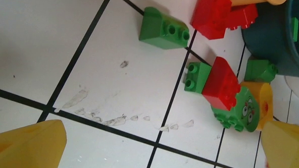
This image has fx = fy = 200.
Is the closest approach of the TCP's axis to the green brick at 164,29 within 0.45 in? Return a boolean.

false

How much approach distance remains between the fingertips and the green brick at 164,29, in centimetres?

about 7.9 cm

